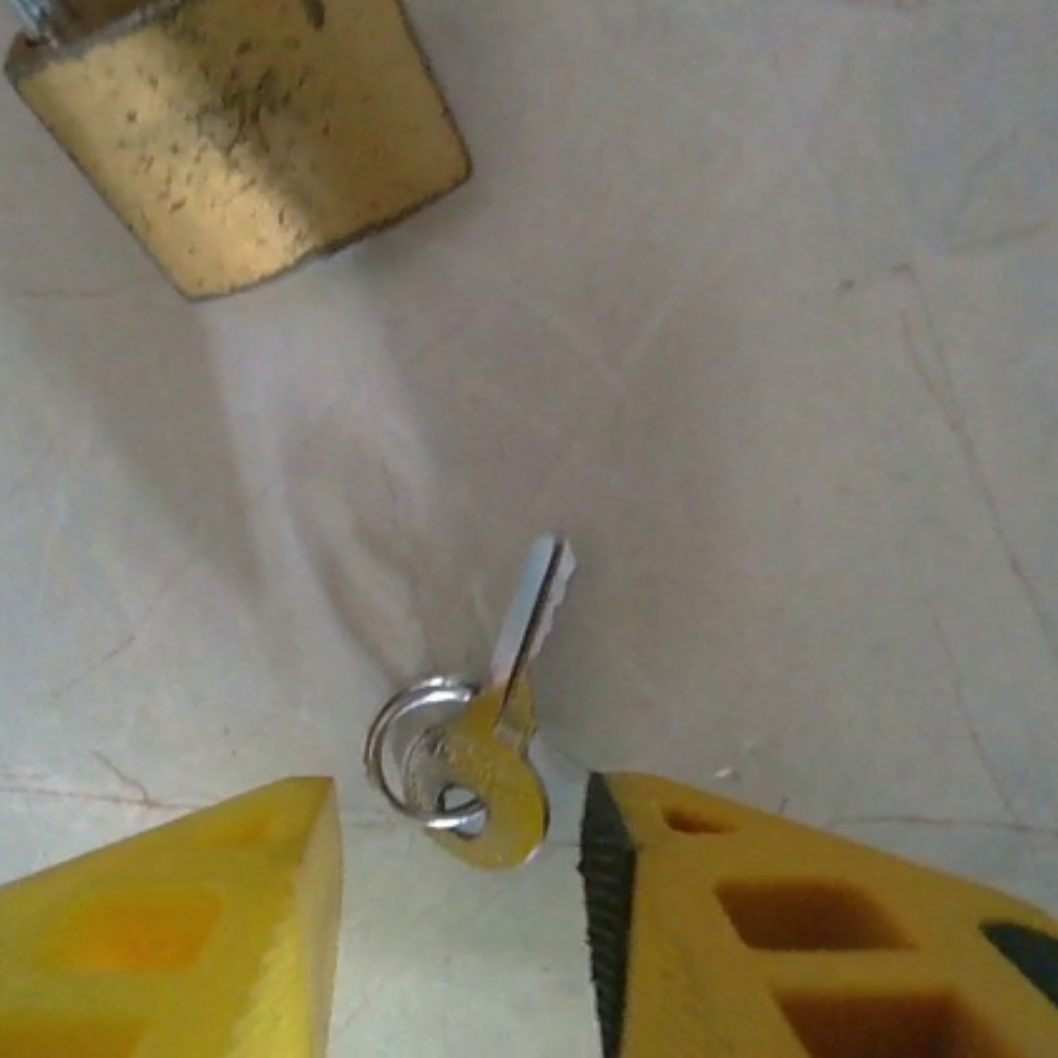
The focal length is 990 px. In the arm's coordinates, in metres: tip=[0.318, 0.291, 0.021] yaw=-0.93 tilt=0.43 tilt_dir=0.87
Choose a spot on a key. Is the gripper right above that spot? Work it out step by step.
Key: at (498, 732)
Going straight down, the gripper lands at: (467, 814)
Gap right in the image ≈ 0.003 m
Gap up in the image ≈ 0.009 m
Image right, in the arm's axes = (cos(yaw), sin(yaw)) = (cos(-0.93), sin(-0.93)) = (0.598, -0.802)
Image up, in the arm's axes = (-sin(yaw), cos(yaw)) = (0.802, 0.598)
Move = gap right · image right + gap up · image up = 0.003 · (0.598, -0.802) + 0.009 · (0.802, 0.598) = (0.009, 0.003) m
New position = tip + move = (0.318, 0.291) + (0.009, 0.003) = (0.327, 0.294) m
Length of the move = √(0.009² + 0.003²) = 0.009 m
Lined up (within 0.02 m)? 0.009 < 0.02, so yes
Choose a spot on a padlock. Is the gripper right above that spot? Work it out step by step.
Padlock: at (239, 116)
Going straight down, the gripper lands at: (467, 814)
Gap right in the image ≈ -0.015 m
Gap up in the image ≈ 0.064 m
Image right, in the arm's axes = (cos(yaw), sin(yaw)) = (cos(-0.93), sin(-0.93)) = (0.598, -0.802)
Image up, in the arm's axes = (-sin(yaw), cos(yaw)) = (0.802, 0.598)
Move = gap right · image right + gap up · image up = -0.015 · (0.598, -0.802) + 0.064 · (0.802, 0.598) = (0.042, 0.050) m
New position = tip + move = (0.318, 0.291) + (0.042, 0.050) = (0.360, 0.341) m
Length of the move = √(0.042² + 0.050²) = 0.065 m
Lined up (within 0.02 m)? 0.065 ≥ 0.02, so no
